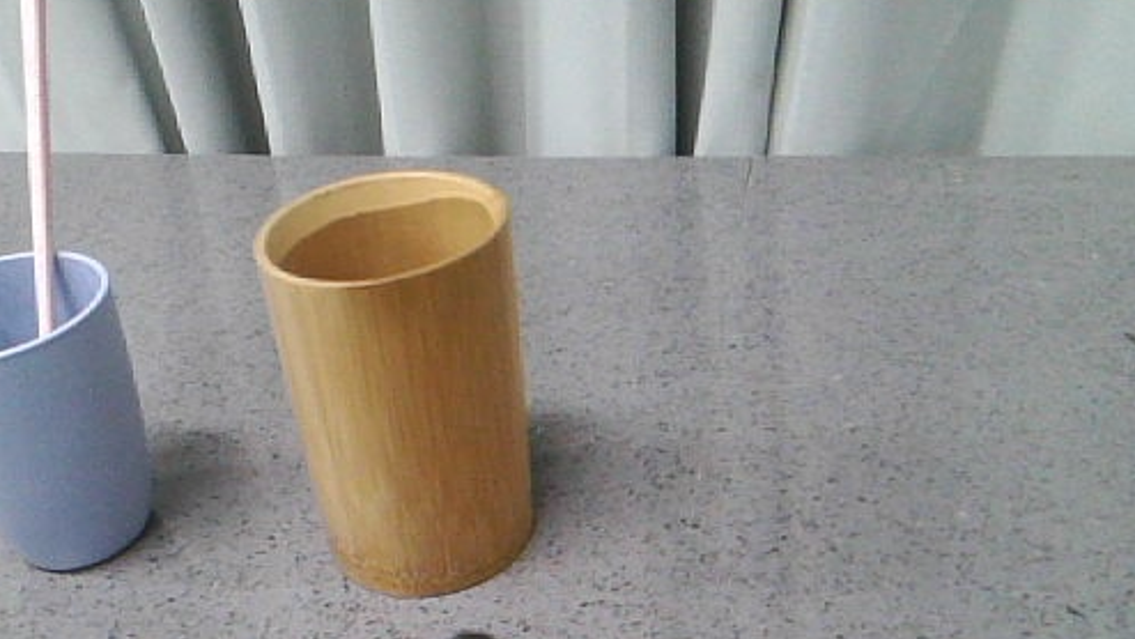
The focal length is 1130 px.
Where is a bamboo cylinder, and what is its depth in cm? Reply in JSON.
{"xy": [396, 380], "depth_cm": 34.4}
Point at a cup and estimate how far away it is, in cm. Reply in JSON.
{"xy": [28, 410], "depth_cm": 38.0}
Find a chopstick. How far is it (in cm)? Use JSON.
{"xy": [37, 134], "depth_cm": 40.7}
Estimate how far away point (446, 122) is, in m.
0.732
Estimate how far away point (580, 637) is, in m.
0.379
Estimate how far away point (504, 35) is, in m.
0.702
